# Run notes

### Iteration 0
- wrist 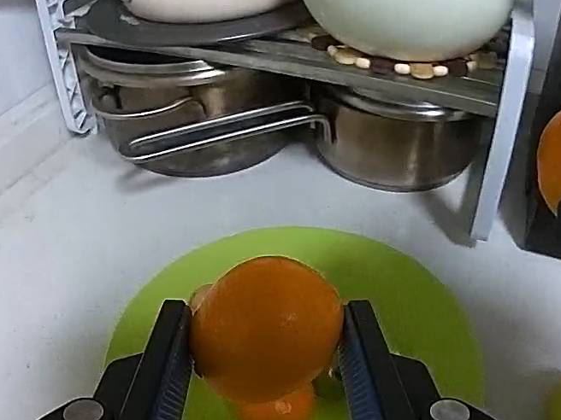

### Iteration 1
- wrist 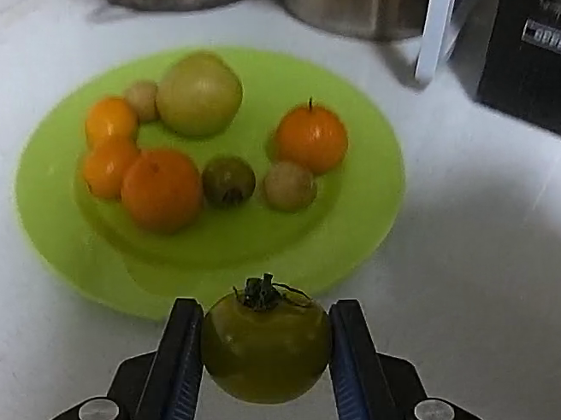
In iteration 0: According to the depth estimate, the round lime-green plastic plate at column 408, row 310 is 31.5 cm from the camera.
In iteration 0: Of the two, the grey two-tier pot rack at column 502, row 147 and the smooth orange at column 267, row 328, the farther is the grey two-tier pot rack.
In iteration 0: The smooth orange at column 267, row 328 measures 3.3 cm across.
